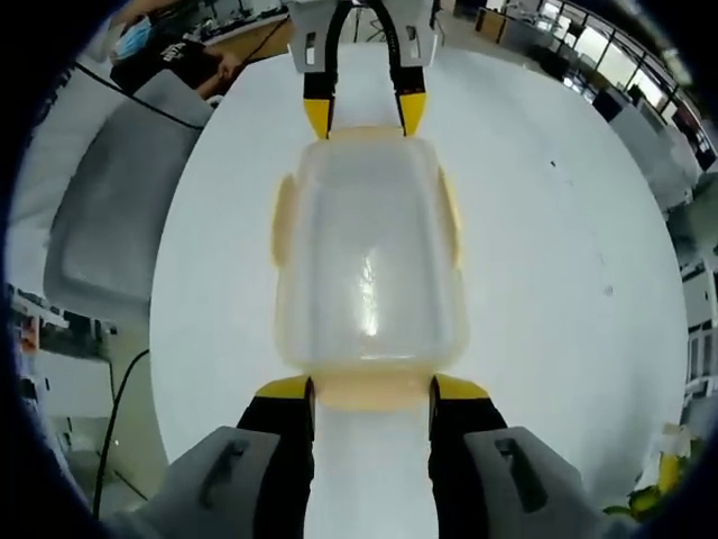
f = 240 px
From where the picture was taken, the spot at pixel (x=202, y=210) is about 24 cm away.
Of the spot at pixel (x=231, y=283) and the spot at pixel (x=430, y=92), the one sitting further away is the spot at pixel (x=430, y=92).
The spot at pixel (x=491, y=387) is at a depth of 18 cm.
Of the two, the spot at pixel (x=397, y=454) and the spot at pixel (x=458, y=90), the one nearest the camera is the spot at pixel (x=397, y=454).
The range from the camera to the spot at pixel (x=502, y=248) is 22 cm.
